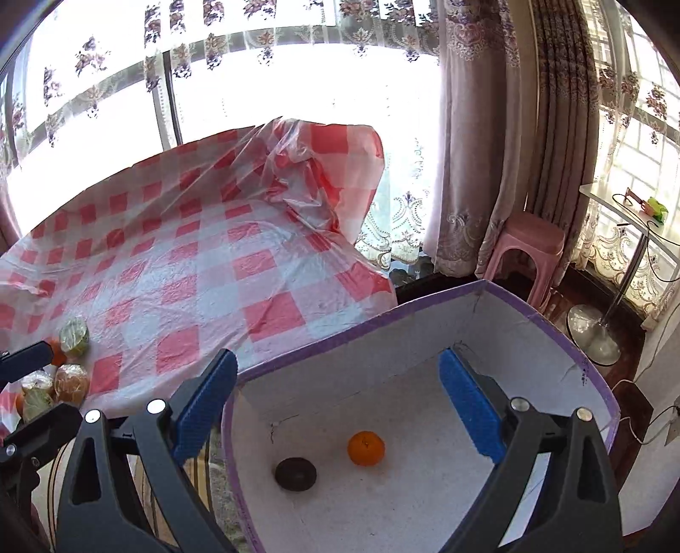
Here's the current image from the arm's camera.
Measured from the camera, the closer of pixel (392, 267) and pixel (407, 75) is pixel (407, 75).
Of pixel (203, 195) and pixel (386, 250), the camera is farther from pixel (386, 250).
From the viewpoint of this photo, pixel (355, 456) is 21.6 cm away.
